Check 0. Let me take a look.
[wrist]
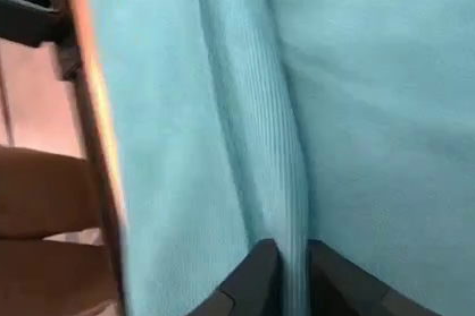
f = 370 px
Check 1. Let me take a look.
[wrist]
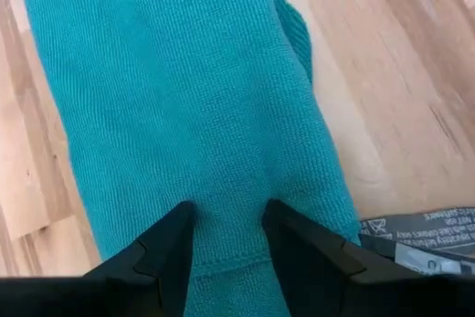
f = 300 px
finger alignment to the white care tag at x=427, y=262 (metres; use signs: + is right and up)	[+0.064, -0.009]
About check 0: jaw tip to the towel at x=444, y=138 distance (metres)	0.052
